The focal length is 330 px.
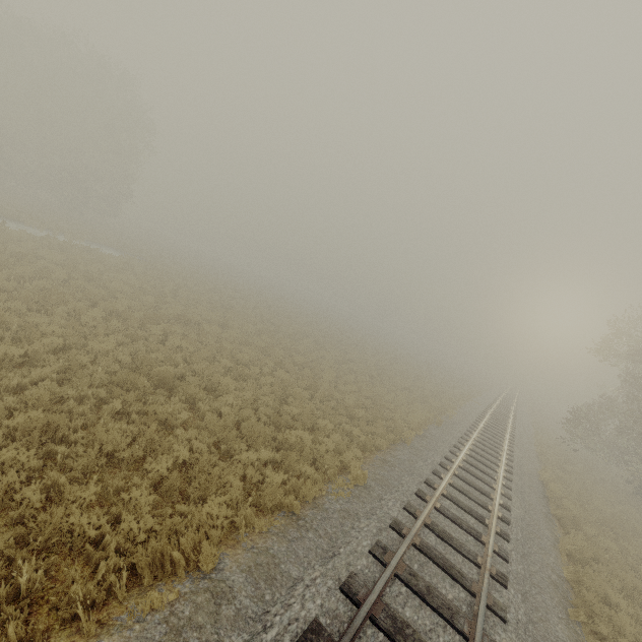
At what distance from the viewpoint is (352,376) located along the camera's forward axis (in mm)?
20046

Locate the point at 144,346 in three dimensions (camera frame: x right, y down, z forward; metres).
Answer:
(-6.27, 0.93, 11.55)

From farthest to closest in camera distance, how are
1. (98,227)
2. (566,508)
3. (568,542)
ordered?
(98,227)
(566,508)
(568,542)

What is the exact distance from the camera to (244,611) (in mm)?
4473

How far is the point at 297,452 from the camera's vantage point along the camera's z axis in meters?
9.28

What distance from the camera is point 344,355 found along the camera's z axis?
1044 inches

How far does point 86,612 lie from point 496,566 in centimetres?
811

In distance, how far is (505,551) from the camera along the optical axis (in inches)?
324

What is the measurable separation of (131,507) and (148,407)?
303cm

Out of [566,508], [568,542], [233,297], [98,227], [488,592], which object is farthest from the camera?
[98,227]

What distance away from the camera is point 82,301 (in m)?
13.2

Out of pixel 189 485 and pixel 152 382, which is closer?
pixel 189 485

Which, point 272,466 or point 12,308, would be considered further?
point 12,308

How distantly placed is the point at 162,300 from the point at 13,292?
24.6ft

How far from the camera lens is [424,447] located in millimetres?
13452

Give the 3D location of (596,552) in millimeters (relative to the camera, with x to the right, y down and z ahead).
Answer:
(9260, 7772, 10922)

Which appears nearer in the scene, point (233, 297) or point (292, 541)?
point (292, 541)

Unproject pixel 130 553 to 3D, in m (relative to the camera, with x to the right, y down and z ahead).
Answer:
(-2.85, 3.47, 4.85)

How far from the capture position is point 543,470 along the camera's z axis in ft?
52.7

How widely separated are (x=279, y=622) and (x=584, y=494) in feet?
63.4

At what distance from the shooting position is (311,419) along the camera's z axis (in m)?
11.6
